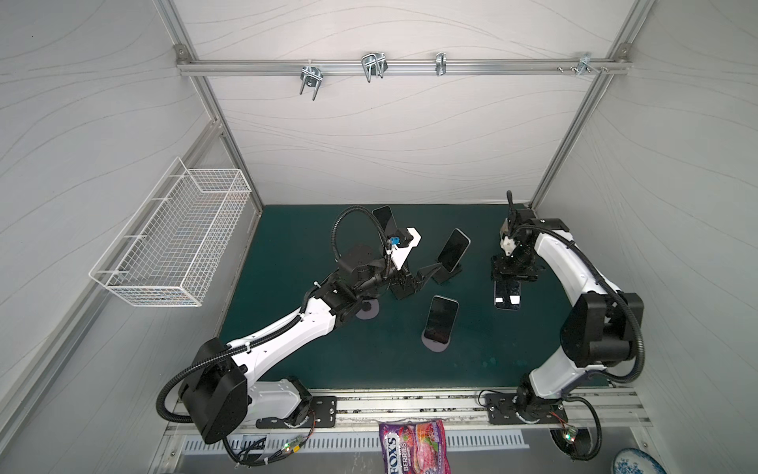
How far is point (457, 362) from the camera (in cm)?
83.6
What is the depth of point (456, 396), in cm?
78.9
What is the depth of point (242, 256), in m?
1.132
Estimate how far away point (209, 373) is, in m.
0.445
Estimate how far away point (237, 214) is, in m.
0.754
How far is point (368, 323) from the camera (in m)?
0.895
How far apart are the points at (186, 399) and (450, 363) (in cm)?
64.4
